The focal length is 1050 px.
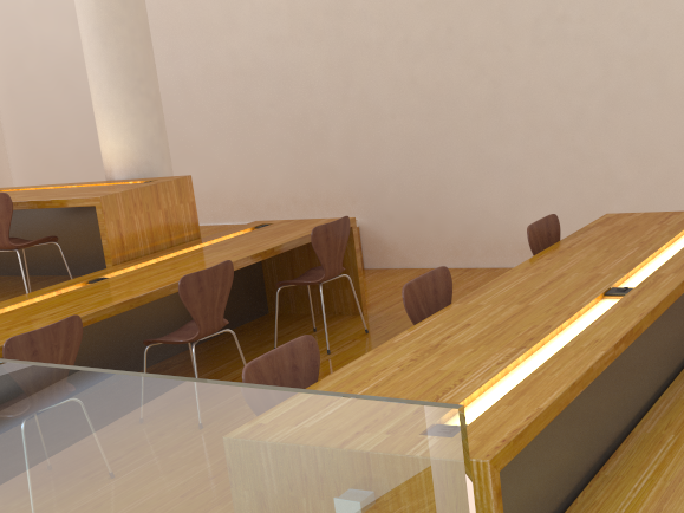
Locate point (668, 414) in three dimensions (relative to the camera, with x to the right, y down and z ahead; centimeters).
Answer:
(105, 51, 333)

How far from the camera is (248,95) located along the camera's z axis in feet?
26.7

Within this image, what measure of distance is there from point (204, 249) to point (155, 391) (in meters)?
3.12

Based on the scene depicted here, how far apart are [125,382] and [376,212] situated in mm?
5031

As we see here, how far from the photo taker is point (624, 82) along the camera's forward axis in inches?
259

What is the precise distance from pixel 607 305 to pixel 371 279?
3919 millimetres

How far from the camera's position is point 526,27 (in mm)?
6854

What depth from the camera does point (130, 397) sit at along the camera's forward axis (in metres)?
2.86

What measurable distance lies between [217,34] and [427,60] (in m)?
1.82

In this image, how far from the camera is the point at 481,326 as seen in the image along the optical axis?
349 centimetres

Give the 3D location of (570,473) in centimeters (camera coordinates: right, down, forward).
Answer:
(62, 59, 281)

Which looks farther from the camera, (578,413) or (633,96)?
(633,96)

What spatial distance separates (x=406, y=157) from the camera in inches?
297

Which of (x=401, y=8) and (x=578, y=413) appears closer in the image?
(x=578, y=413)

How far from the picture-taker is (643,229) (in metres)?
4.81

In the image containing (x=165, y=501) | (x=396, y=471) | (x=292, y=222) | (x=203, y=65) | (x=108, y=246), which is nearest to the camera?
(x=396, y=471)

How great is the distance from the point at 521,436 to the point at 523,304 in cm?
126

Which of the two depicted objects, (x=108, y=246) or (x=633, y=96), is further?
(x=633, y=96)

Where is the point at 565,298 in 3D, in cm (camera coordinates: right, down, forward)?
(80, 15, 372)

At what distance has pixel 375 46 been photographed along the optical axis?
7.48 metres

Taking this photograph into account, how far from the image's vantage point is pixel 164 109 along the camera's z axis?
28.3 feet

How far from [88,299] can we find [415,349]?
2.09 meters

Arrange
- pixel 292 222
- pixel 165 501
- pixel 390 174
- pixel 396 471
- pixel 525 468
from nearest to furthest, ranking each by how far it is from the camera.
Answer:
pixel 396 471 → pixel 525 468 → pixel 165 501 → pixel 292 222 → pixel 390 174
